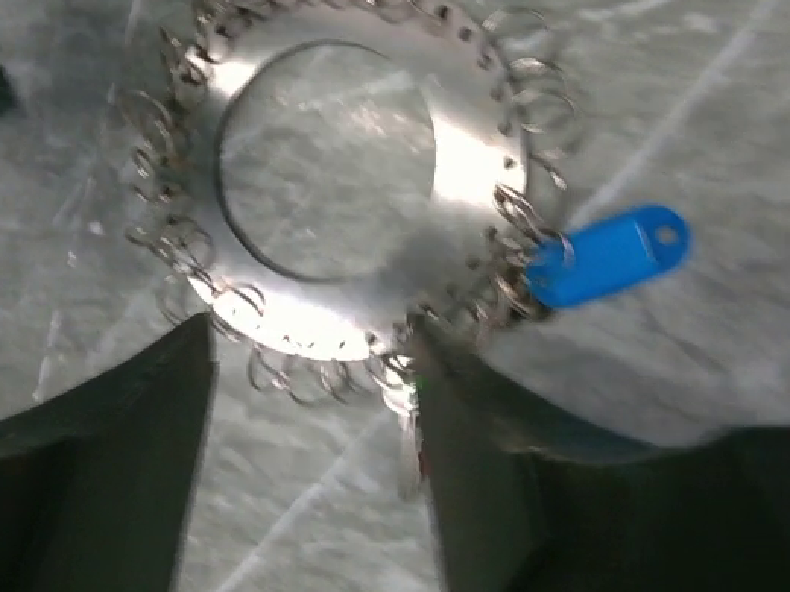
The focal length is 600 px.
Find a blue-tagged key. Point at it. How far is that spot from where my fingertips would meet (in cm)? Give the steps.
Where the fingertips would meet: at (309, 327), depth ≈ 14.9 cm
Blue-tagged key: at (625, 249), depth ≈ 18.4 cm
Ahead = object depth - fingertip depth = 18.4 - 14.9 = 3.5 cm
Right of the fingertips ≈ 9.6 cm
Down from the fingertips ≈ -2.0 cm
Total distance = √(ahead² + right² + down²) = √(3.5² + 9.6² + (-2.0)²) = 10.4 cm
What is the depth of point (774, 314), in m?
0.174
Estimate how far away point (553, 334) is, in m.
0.195
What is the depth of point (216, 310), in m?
0.236
